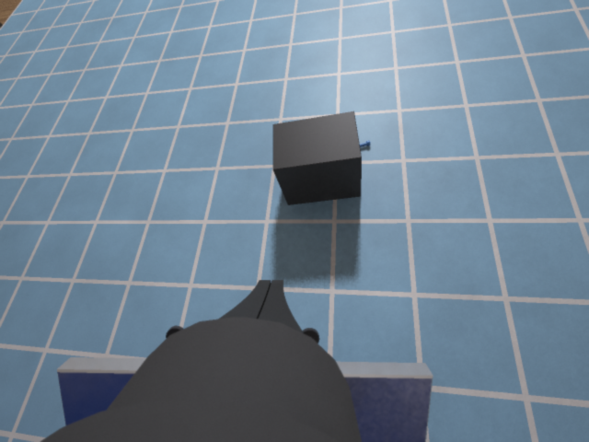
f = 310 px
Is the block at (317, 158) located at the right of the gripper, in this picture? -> yes
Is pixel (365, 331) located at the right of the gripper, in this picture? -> yes
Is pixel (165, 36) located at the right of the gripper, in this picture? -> no
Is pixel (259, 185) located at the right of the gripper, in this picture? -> no
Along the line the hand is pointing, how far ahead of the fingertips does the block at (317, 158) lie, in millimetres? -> 70 millimetres
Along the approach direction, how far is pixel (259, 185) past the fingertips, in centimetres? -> 13.2 centimetres
